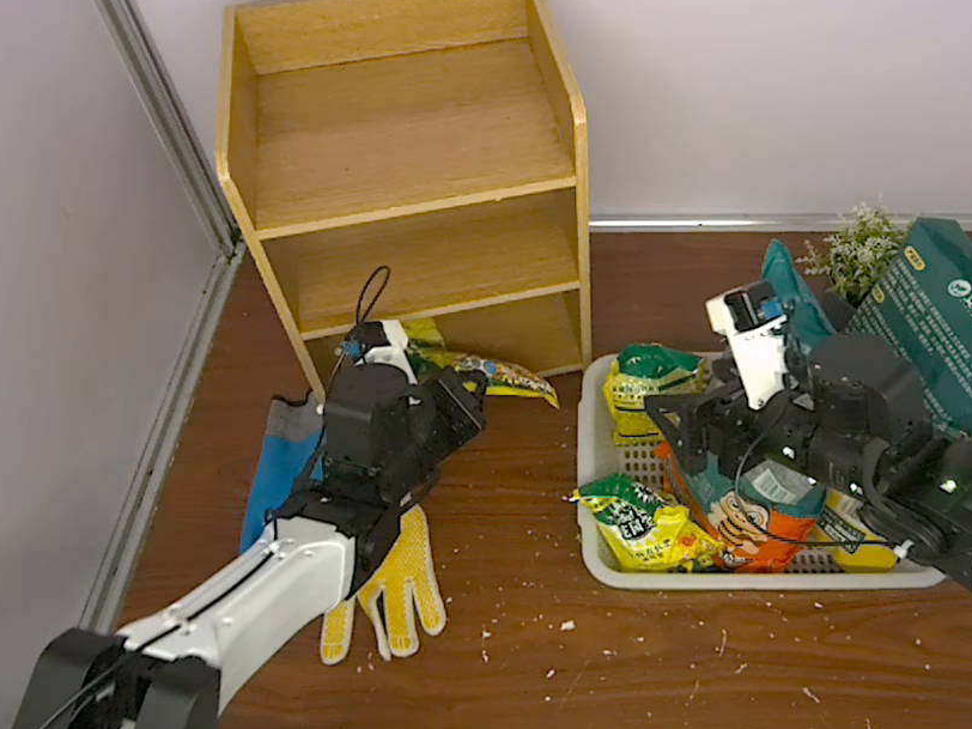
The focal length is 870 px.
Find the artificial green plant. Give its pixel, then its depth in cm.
(854, 257), 96.7 cm
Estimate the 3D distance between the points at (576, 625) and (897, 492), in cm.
41.7
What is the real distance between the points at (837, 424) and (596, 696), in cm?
42.5
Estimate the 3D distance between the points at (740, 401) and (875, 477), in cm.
11.8
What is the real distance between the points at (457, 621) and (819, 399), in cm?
49.1
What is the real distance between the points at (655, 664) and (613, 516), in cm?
15.8
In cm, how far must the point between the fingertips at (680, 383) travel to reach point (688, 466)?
10.0
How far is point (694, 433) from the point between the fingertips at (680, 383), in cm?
10.2
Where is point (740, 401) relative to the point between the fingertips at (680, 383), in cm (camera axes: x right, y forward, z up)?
3.5, -10.0, -0.4
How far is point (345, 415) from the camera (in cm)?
66.7
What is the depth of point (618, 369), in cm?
91.6
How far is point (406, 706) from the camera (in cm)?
83.6
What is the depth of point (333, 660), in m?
0.86
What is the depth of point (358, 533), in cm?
63.3
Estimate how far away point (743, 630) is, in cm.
87.4
